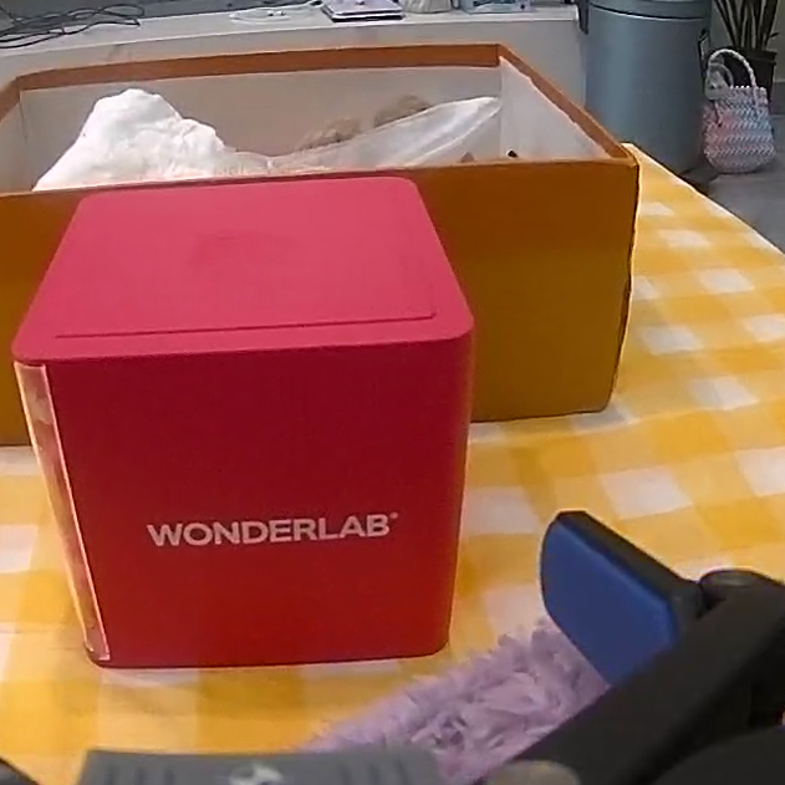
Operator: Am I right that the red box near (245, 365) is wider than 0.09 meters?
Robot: Yes.
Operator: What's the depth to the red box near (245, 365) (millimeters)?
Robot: I'd estimate 224 millimeters.
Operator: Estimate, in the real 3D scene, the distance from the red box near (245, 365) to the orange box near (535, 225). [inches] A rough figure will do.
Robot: Estimated: 6 inches.
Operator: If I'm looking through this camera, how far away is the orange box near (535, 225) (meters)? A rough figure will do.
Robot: Maybe 0.34 meters.
